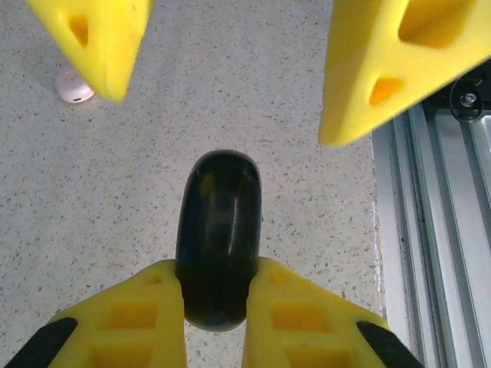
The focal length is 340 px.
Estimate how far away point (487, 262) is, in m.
0.260
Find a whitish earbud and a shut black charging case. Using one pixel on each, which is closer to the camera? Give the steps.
Whitish earbud: pixel (73, 85), depth ≈ 36.8 cm
Shut black charging case: pixel (217, 228), depth ≈ 7.7 cm
Comparison: 7.7 < 36.8
Closer to the camera: shut black charging case
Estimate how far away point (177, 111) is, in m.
0.360
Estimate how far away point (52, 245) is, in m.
0.303
